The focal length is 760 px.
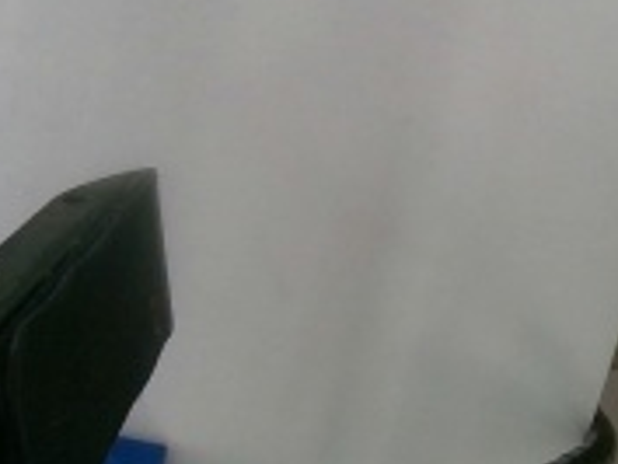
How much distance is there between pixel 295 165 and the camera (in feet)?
0.816

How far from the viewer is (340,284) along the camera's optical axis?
257 mm

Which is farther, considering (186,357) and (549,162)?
(186,357)

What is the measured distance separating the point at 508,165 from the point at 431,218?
0.031 m

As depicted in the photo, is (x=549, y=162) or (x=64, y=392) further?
(x=549, y=162)

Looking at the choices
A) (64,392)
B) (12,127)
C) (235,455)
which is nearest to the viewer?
(64,392)

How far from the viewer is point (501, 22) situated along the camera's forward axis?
23.3cm

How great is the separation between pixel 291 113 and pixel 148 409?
11.3cm

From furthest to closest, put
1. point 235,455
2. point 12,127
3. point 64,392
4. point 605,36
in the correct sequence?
point 235,455 > point 12,127 > point 605,36 > point 64,392

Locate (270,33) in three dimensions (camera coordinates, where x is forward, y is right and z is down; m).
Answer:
(0.240, -0.012, -0.063)

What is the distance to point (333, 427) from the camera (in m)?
0.269

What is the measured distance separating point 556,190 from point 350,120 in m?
0.072

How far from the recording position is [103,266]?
0.086m

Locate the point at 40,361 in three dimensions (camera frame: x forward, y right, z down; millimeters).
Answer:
(74, -25, 12)

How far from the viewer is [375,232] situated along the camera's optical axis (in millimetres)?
252

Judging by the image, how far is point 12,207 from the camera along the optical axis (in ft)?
0.849

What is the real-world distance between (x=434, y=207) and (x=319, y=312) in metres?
0.052

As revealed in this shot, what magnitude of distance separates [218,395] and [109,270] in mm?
189

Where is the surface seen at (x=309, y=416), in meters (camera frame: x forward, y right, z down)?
(0.268, 0.001, 0.063)

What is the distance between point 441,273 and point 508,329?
0.099 ft

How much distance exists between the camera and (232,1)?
23.8cm

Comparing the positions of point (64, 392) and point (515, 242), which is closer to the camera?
point (64, 392)

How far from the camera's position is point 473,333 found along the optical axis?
25.7 cm
